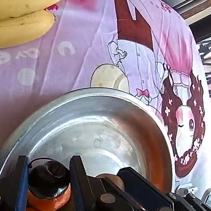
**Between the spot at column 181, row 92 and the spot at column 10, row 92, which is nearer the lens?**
The spot at column 10, row 92.

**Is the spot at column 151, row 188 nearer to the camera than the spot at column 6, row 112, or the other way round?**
The spot at column 151, row 188.

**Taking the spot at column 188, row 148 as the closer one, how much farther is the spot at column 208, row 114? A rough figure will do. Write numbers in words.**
Seventy-six millimetres.

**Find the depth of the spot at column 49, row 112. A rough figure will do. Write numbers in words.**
One hundred fifty-seven millimetres.

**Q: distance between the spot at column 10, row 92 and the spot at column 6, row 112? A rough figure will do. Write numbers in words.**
Nineteen millimetres.

